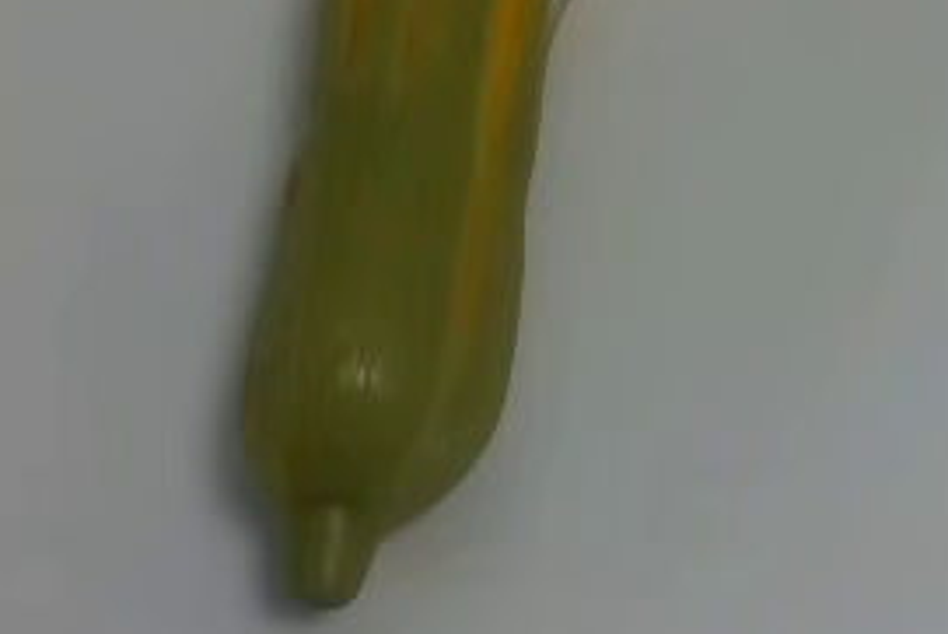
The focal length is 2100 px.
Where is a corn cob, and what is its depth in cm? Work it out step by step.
Location: (407, 215)
Opposite edges: (289, 159), (527, 202)
Size in pixels = sqrt((527 - 289)**2 + (202 - 159)**2) = 242 px
Real size ~ 4.6 cm
Distance from the camera = focal length * real size / size in pixels = 2100 * 4.6 / 242 = 39.9 cm
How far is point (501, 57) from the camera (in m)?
0.409
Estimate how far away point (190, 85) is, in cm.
45.2
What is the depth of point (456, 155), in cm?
39.1
